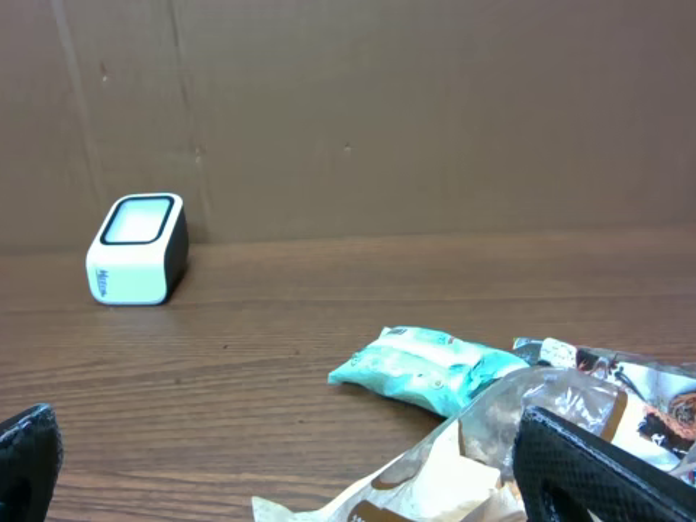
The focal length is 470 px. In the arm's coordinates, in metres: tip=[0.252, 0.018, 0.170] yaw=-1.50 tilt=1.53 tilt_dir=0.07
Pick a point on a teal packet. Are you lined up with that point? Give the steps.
Teal packet: pixel (425, 369)
Going straight down, the gripper lands: below the image
Offset right in the image ≈ 0.083 m
Offset up in the image ≈ 0.185 m
Image right, in the arm's axes = (cos(yaw), sin(yaw)) = (cos(-1.50), sin(-1.50)) = (0.071, -0.997)
Image up, in the arm's axes = (-sin(yaw), cos(yaw)) = (0.997, 0.071)
Move = offset right * image right + offset up * image up = 0.083 * (0.071, -0.997) + 0.185 * (0.997, 0.071) = (0.190, -0.070) m
Target = tip + move = (0.252, 0.018) + (0.190, -0.070) = (0.442, -0.052) m
Length of the move = sqrt(0.190^2 + (-0.070)^2) = 0.202 m
Lined up (within 0.02 m)? 0.202 >= 0.02, so no
